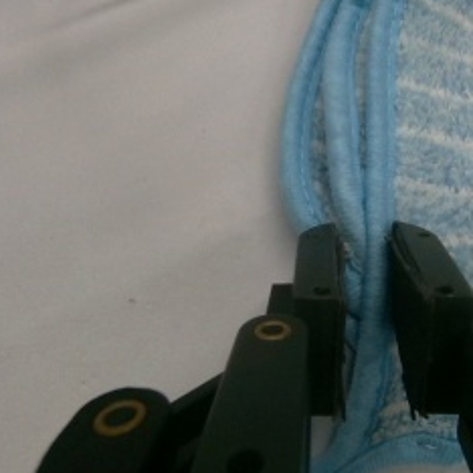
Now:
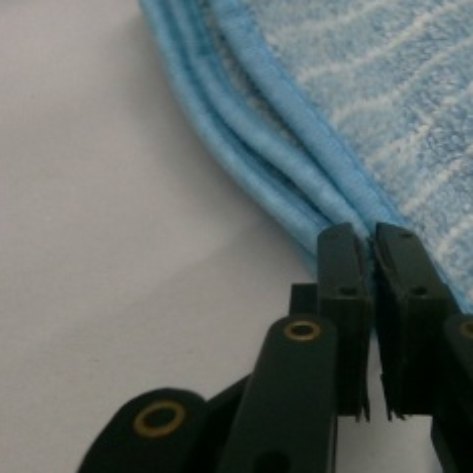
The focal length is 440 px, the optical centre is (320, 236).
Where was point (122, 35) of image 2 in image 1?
[274, 63]
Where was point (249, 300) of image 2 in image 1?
hidden
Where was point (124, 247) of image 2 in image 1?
hidden
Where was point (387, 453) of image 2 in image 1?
out of view
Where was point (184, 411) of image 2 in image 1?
on the gripper
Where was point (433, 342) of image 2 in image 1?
on the gripper
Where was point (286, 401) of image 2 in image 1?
on the gripper
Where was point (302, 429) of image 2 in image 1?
on the gripper
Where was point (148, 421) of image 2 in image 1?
on the gripper
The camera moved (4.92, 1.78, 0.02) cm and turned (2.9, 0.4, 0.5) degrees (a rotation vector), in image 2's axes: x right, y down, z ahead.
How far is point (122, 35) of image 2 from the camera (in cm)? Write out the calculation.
In image 1: (274, 63)
Lens distortion: small
Without the rotation = (274, 63) rotated by (-2.9, -0.4, -0.5) degrees = (270, 89)
Parallax in x = 270 − 122 = 148 px
Pixels from centre = 270 − 320 = -50 px
Depth = (focal length × move right − pixels from centre × move ahead) / parallax = (440 × 4.92 − (-50) × 0.02) / 148 = (2164.8 − (-1)) / 148 = 2165.8 / 148 = 14.6 cm
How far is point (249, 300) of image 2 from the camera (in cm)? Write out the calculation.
In image 1: hidden, so can't triangulate
Depth by eye ≈ 11.7 cm
